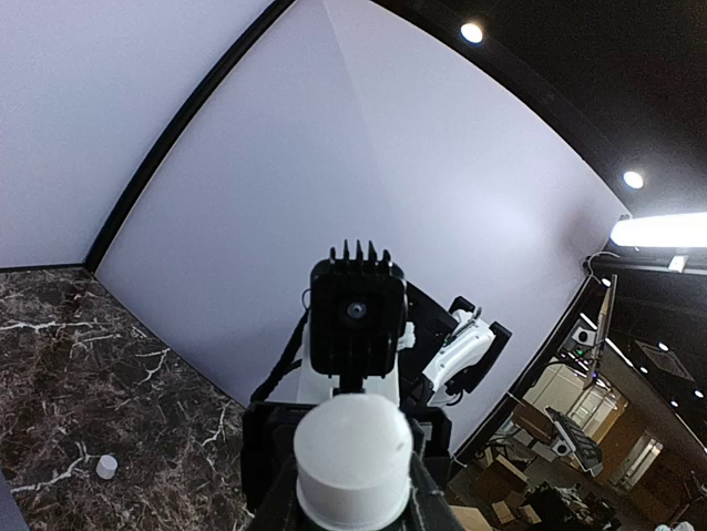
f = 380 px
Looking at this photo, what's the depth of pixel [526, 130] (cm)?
The camera is 79.1 centimeters from pixel [526, 130].

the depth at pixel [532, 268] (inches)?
Around 31.8 inches.

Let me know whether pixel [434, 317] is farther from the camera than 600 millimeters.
No

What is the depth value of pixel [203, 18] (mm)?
628 millimeters, roughly.

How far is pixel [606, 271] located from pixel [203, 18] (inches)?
40.4 inches or so.

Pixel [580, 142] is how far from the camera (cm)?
Close to 230.0 centimeters.

